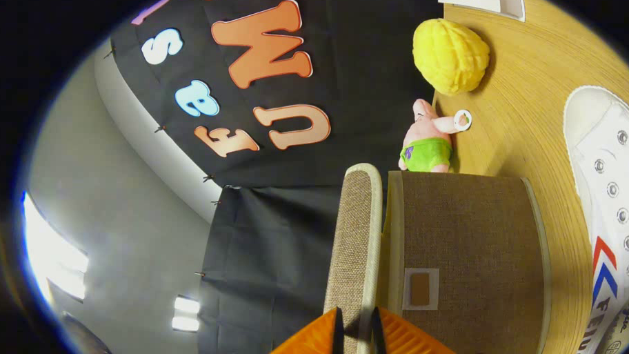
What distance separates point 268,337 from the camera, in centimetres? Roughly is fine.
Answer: Approximately 77 centimetres.
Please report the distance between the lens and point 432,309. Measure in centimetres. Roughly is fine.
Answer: Approximately 12 centimetres.
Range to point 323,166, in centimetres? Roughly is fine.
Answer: Approximately 118 centimetres.
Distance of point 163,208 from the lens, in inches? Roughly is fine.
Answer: Approximately 80 inches.
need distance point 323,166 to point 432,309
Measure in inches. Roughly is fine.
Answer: Approximately 42 inches.
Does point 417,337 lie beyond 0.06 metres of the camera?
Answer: Yes.
